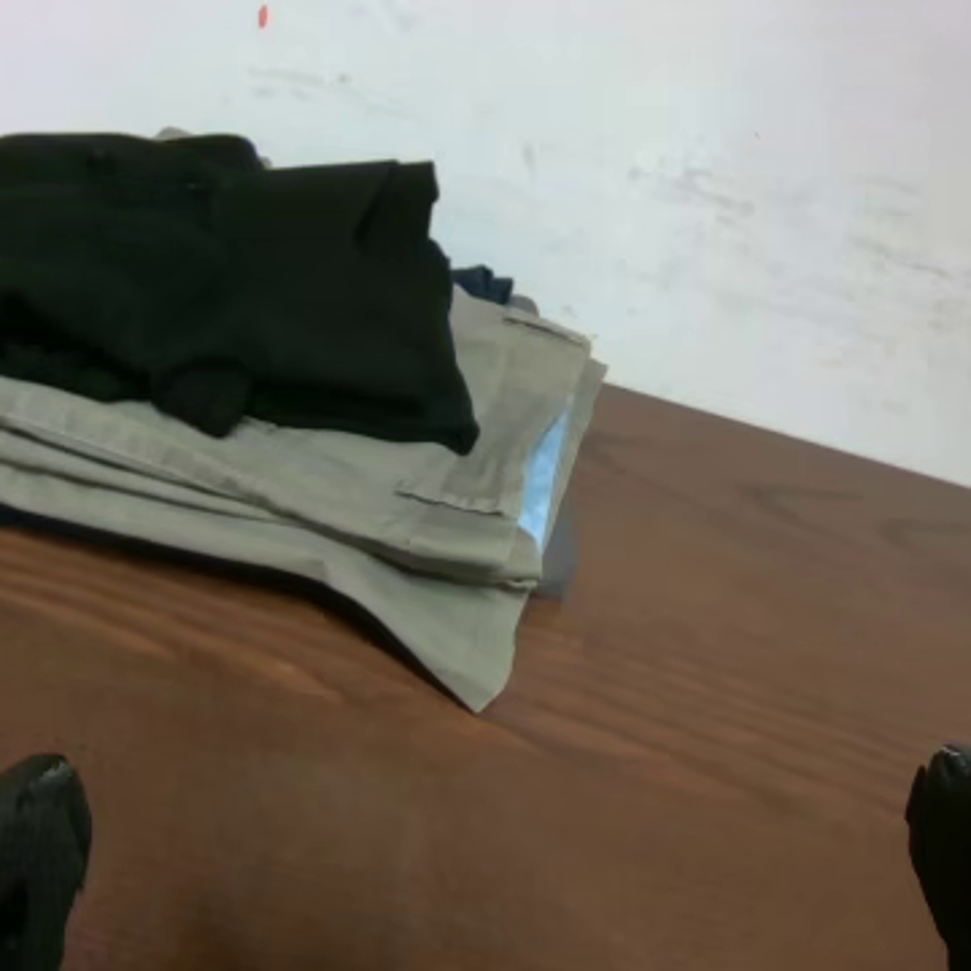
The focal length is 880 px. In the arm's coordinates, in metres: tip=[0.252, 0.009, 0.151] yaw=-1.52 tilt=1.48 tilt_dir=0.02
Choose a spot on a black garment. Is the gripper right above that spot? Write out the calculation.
Black garment: pixel (157, 271)
Where the gripper would land: below the image
Offset right in the image ≈ -0.117 m
Offset up in the image ≈ 0.259 m
Image right, in the arm's axes = (cos(yaw), sin(yaw)) = (cos(-1.52), sin(-1.52)) = (0.051, -0.999)
Image up, in the arm's axes = (-sin(yaw), cos(yaw)) = (0.999, 0.051)
Move = offset right * image right + offset up * image up = -0.117 * (0.051, -0.999) + 0.259 * (0.999, 0.051) = (0.253, 0.130) m
Goal = tip + move = (0.252, 0.009) + (0.253, 0.130) = (0.505, 0.139) m
Length of the move = sqrt(0.253^2 + 0.130^2) = 0.284 m
Lined up (within 0.02 m)? 0.284 >= 0.02, so no
